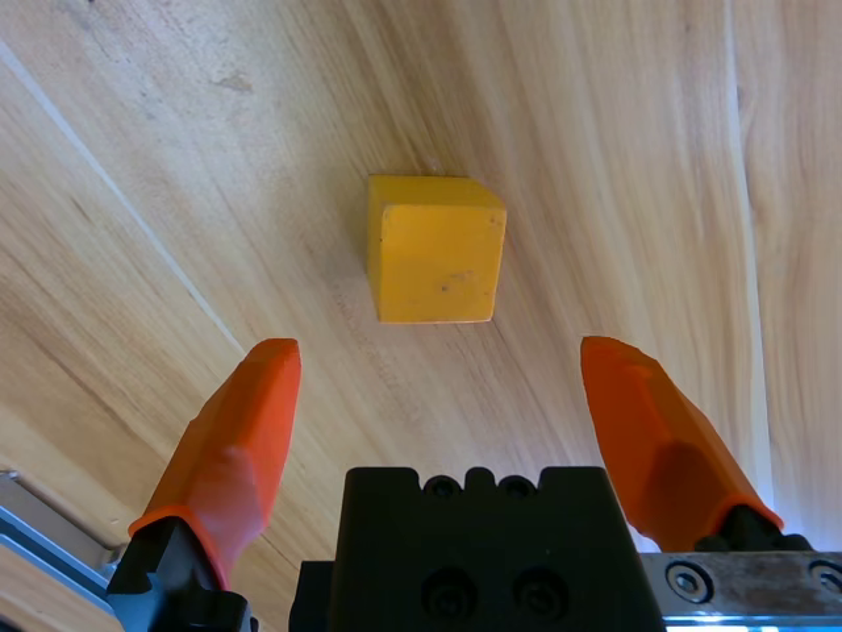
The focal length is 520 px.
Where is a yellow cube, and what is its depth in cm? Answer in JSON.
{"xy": [434, 249], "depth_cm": 16.2}
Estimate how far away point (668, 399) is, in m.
0.115
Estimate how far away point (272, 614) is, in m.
0.295
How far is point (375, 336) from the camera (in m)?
0.218
